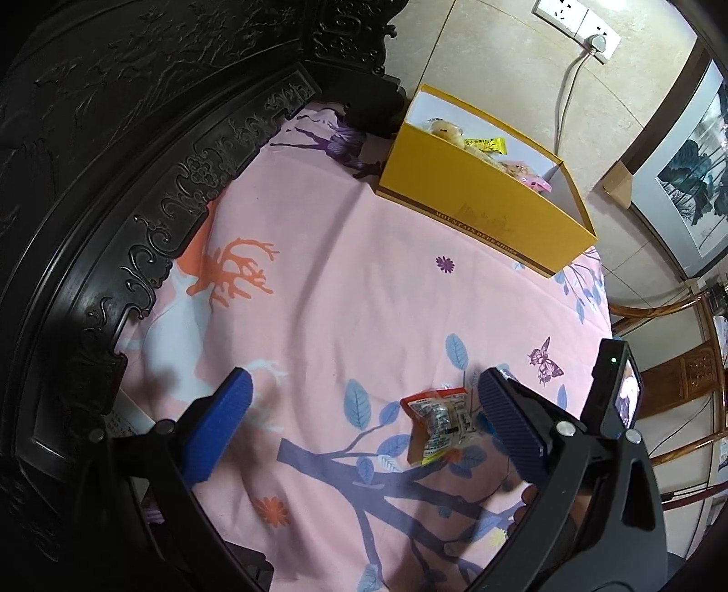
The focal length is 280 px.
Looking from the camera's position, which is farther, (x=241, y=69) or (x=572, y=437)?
(x=241, y=69)

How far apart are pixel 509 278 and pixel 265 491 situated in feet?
1.307

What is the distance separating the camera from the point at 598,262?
0.473m

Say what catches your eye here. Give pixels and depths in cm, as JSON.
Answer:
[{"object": "red snack packet", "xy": [437, 424], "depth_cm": 22.4}]

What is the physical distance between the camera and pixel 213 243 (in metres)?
0.262

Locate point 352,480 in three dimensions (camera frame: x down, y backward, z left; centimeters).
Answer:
(17.0, -20.7, 0.9)

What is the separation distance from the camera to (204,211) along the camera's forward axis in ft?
0.750

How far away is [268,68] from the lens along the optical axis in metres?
0.283

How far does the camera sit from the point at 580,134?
0.385m

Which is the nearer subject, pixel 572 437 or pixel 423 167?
pixel 572 437

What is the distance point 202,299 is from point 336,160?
0.928 ft

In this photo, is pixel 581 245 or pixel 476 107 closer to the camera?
pixel 581 245

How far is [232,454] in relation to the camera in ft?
0.611

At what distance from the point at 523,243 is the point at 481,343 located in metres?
0.171

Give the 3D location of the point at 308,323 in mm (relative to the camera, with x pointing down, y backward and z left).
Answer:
(33, -268, 53)

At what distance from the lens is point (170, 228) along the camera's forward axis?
198mm

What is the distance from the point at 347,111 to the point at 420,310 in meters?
0.383

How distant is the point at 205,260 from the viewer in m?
0.259
